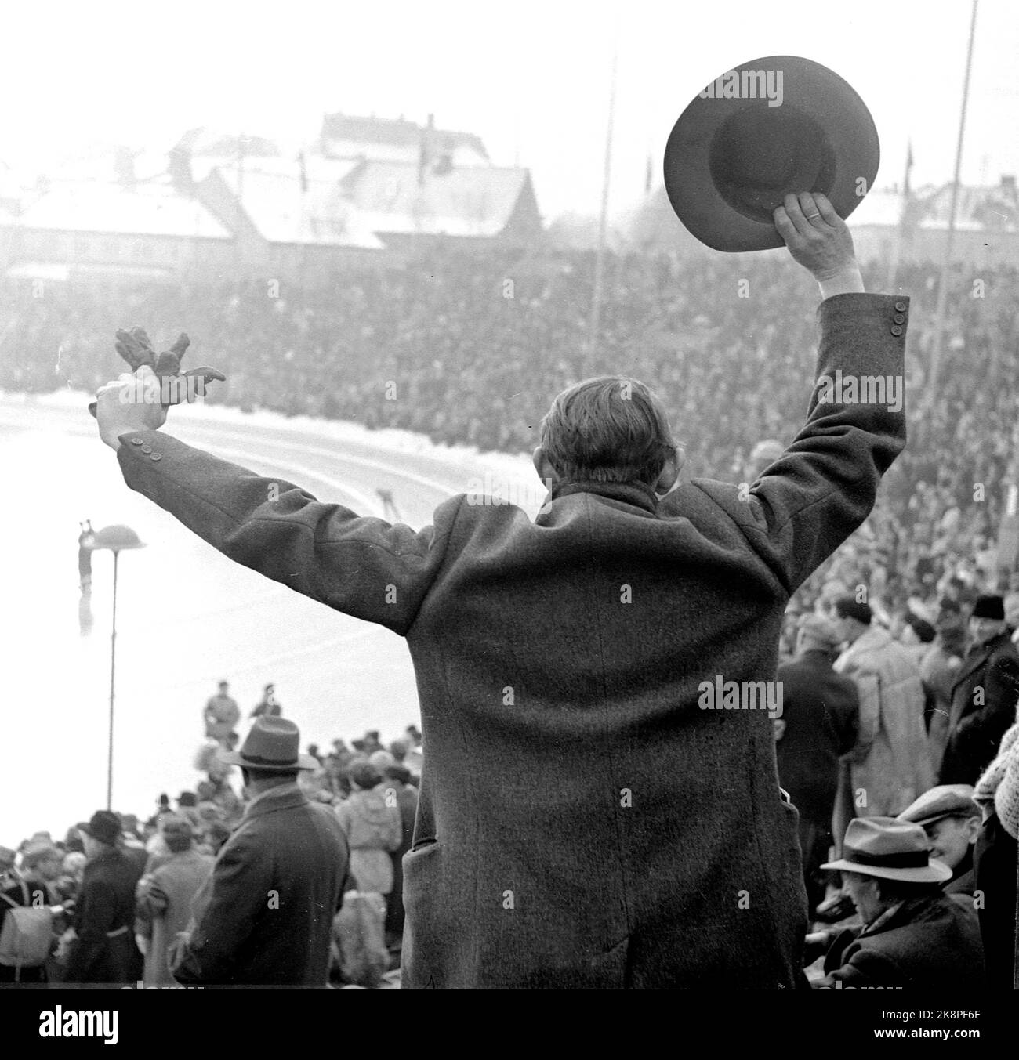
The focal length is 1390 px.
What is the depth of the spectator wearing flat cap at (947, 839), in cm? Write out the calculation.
Edge pixels: (952, 784), (953, 896)
Physical size ≈ 21.6 cm
Size in the image = √((953 - 952)² + (896 - 784)²) = 112 px
Depth = focal length · physical size / size in the image = 1390 · 21.6 / 112 = 268.1 cm
